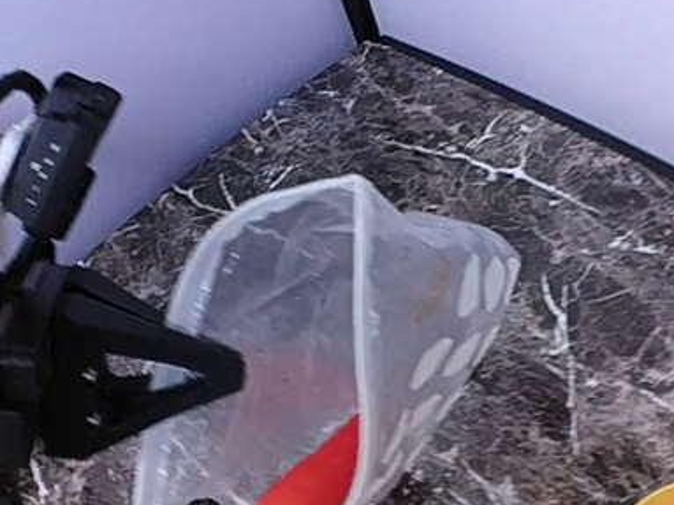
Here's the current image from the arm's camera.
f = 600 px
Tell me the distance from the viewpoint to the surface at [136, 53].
roughly 0.708 metres
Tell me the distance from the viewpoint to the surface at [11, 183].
roughly 0.181 metres
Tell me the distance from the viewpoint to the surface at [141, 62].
roughly 0.718 metres
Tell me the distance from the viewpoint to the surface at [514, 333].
roughly 0.490 metres
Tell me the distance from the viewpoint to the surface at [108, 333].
roughly 0.207 metres
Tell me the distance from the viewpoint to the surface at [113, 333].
roughly 0.208 metres
